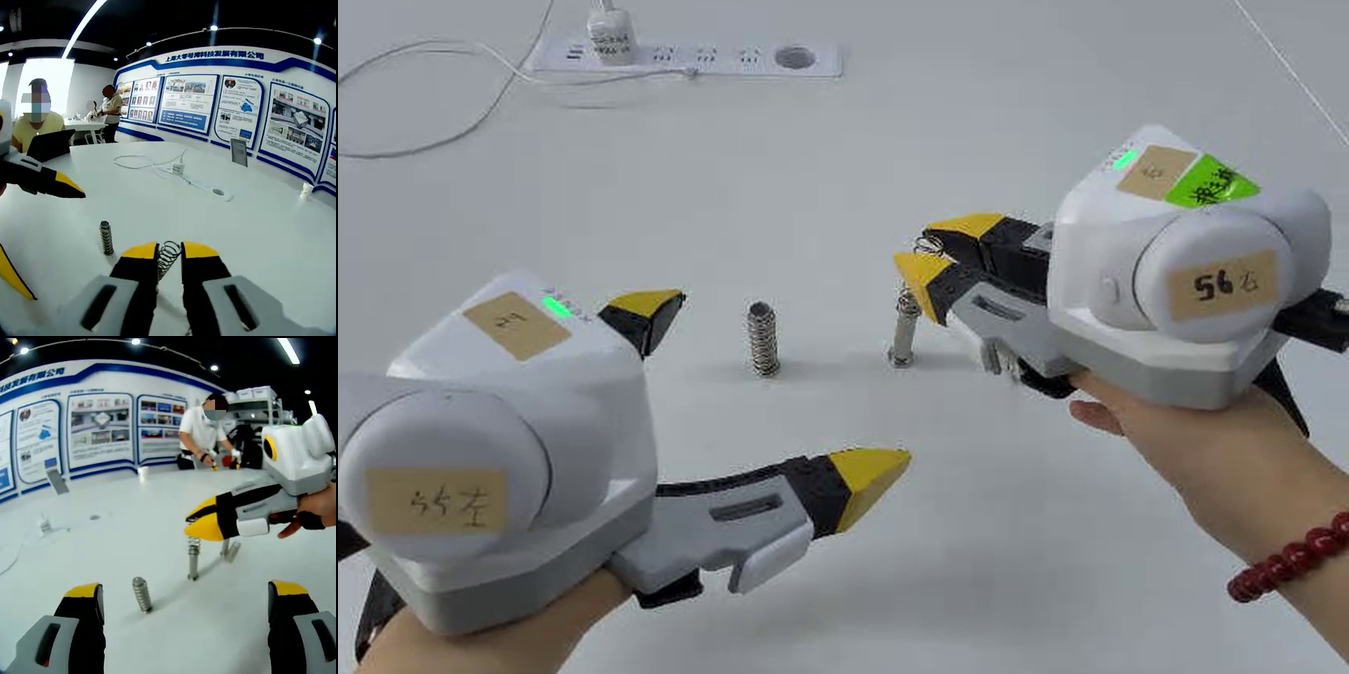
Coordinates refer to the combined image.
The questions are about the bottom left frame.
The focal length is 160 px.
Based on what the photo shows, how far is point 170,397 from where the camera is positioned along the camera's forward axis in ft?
7.316

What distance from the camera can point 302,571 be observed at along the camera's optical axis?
0.179 m

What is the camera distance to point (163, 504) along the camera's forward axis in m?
0.547

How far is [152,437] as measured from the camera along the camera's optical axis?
2.309 meters

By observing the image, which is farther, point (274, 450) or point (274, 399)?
point (274, 399)

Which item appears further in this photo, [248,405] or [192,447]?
[248,405]

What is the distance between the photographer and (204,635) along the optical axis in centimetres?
12.8

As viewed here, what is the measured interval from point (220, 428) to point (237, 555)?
5.291 ft

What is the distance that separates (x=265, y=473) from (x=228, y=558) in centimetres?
143.2

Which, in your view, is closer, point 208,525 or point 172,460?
point 208,525

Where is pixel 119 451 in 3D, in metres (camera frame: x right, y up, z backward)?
(-0.704, 0.777, -2.104)

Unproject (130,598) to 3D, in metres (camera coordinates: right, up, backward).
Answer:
(-0.056, -0.128, -0.188)

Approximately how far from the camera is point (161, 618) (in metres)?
0.156

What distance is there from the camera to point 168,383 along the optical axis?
2106 millimetres

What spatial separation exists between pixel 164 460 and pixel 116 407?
1202mm

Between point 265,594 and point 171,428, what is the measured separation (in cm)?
269.9

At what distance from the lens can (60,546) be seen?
31.0cm

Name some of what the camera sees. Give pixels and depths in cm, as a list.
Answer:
- sprung pin (140, 594): 15.3 cm
